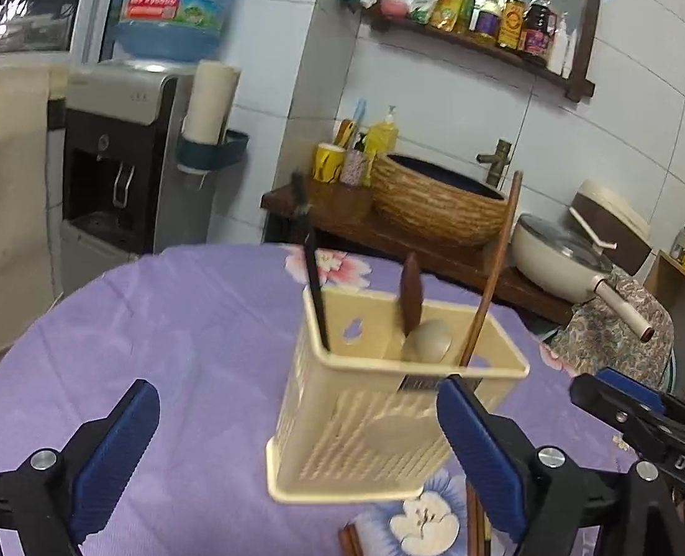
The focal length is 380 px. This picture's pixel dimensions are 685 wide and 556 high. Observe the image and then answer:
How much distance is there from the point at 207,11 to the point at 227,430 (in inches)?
31.60

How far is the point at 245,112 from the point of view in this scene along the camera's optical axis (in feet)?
2.823

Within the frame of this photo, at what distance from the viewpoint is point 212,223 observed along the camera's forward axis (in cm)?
100.7

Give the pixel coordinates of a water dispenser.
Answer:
[133,154]

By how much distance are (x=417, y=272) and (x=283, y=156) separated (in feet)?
2.494

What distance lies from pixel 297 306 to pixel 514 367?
0.307 meters

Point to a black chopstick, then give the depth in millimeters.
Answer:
[314, 285], 224 millimeters

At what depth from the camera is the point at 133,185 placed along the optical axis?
70.8cm

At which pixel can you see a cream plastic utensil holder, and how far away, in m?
(362, 416), 0.206 m

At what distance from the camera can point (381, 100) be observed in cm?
113.8

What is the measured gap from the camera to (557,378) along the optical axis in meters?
0.495

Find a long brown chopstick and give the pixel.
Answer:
(499,257)

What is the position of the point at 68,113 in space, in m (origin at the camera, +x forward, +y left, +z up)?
(0.656, 0.629, 0.391)

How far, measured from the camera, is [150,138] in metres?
0.642

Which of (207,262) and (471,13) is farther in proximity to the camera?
(471,13)

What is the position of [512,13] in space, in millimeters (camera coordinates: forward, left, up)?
(846, -531, 770)

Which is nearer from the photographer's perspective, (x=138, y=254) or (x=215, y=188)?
(x=138, y=254)

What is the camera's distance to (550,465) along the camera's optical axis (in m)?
0.070

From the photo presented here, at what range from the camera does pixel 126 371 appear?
301mm

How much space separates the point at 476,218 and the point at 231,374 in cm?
66.2

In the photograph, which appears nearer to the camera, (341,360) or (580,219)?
(341,360)

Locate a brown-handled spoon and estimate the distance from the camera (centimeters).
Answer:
[415, 311], 24.1 centimeters
